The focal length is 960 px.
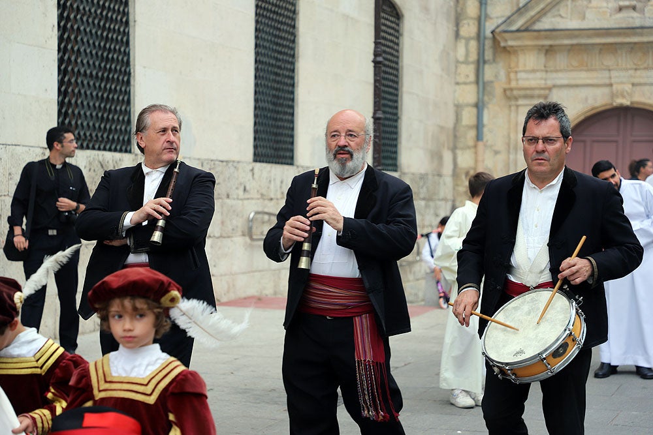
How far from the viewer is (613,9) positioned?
59.7 feet

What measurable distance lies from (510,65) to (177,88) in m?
9.63

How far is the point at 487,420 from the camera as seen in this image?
419 cm

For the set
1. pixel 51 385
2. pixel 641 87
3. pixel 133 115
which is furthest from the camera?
pixel 641 87

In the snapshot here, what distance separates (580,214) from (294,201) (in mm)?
1339

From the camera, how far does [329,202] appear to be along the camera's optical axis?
164 inches

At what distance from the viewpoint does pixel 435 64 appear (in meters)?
18.7

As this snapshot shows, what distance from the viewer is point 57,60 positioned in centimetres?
934

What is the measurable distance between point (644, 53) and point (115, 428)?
1699 centimetres

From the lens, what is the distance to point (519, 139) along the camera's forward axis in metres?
19.1

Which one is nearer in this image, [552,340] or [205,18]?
[552,340]

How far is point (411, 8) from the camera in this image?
696 inches

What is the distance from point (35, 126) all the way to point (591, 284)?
6.35 m

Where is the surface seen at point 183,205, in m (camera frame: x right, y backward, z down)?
(-0.69, -4.61, -0.06)

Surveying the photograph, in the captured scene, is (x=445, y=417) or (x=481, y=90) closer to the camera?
(x=445, y=417)

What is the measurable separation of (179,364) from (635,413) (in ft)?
13.8

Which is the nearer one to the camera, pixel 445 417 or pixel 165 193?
pixel 165 193

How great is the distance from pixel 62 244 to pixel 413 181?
10.6 meters

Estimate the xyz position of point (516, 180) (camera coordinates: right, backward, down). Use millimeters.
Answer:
(859, -4328, -169)

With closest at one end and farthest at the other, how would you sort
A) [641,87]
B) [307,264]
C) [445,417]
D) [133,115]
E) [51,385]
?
[51,385] → [307,264] → [445,417] → [133,115] → [641,87]

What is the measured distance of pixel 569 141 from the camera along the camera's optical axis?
423 centimetres

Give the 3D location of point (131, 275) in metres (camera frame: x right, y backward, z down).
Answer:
(-0.62, -3.03, 0.18)

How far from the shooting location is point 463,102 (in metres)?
19.6
